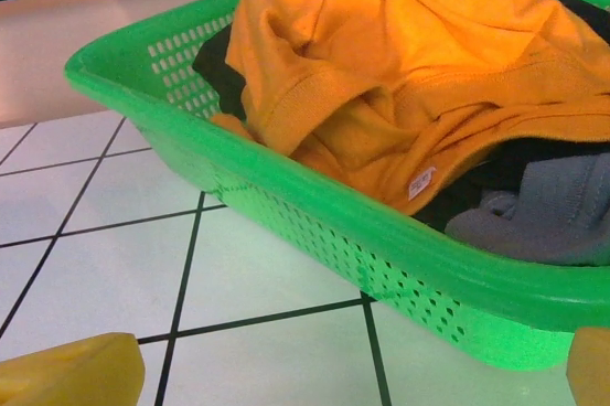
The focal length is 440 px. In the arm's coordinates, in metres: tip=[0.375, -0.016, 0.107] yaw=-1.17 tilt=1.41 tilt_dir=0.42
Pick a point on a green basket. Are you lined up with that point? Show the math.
Green basket: at (323, 216)
Going straight down, the gripper lands: below the image
Error right in the image ≈ -0.010 m
Error up in the image ≈ 0.060 m
Image right, in the arm's axes = (cos(yaw), sin(yaw)) = (cos(-1.17), sin(-1.17)) = (0.390, -0.921)
Image up, in the arm's axes = (-sin(yaw), cos(yaw)) = (0.921, 0.390)
Move = error right × image right + error up × image up = -0.010 × (0.390, -0.921) + 0.060 × (0.921, 0.390) = (0.051, 0.033) m
New position = tip + move = (0.375, -0.016) + (0.051, 0.033) = (0.426, 0.017) m
Length of the move = √(0.051² + 0.033²) = 0.061 m
Lined up (within 0.02 m)? 0.061 ≥ 0.02, so no
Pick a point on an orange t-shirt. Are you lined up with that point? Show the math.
Orange t-shirt: at (411, 45)
Going straight down, the gripper lands: below the image
Error right in the image ≈ 0.034 m
Error up in the image ≈ 0.164 m
Image right, in the arm's axes = (cos(yaw), sin(yaw)) = (cos(-1.17), sin(-1.17)) = (0.390, -0.921)
Image up, in the arm's axes = (-sin(yaw), cos(yaw)) = (0.921, 0.390)
Move = error right × image right + error up × image up = 0.034 × (0.390, -0.921) + 0.164 × (0.921, 0.390) = (0.164, 0.033) m
New position = tip + move = (0.375, -0.016) + (0.164, 0.033) = (0.539, 0.017) m
Length of the move = √(0.164² + 0.033²) = 0.167 m
Lined up (within 0.02 m)? 0.167 ≥ 0.02, so no
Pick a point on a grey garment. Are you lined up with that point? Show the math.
Grey garment: at (588, 206)
Going straight down, the gripper lands: below the image
Error right in the image ≈ 0.079 m
Error up in the image ≈ 0.061 m
Image right, in the arm's axes = (cos(yaw), sin(yaw)) = (cos(-1.17), sin(-1.17)) = (0.390, -0.921)
Image up, in the arm's axes = (-sin(yaw), cos(yaw)) = (0.921, 0.390)
Move = error right × image right + error up × image up = 0.079 × (0.390, -0.921) + 0.061 × (0.921, 0.390) = (0.087, -0.049) m
New position = tip + move = (0.375, -0.016) + (0.087, -0.049) = (0.462, -0.065) m
Length of the move = √(0.087² + (-0.049)²) = 0.100 m
Lined up (within 0.02 m)? 0.100 ≥ 0.02, so no
